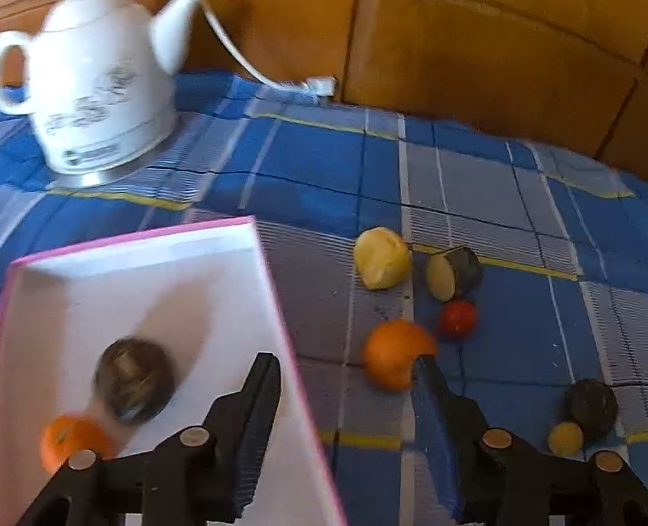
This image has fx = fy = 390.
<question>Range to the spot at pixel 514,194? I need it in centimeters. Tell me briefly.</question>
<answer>The z-distance from the camera to the spot at pixel 514,194 is 36.7 centimeters.</answer>
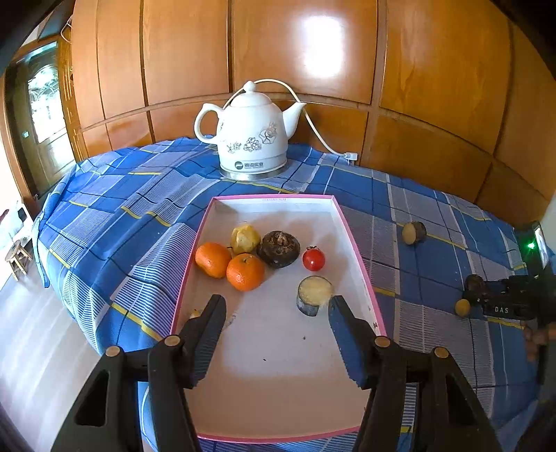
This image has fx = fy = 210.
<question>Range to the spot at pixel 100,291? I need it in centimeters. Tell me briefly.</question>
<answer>The z-distance from the camera to the spot at pixel 100,291 is 19.9 centimeters.</answer>
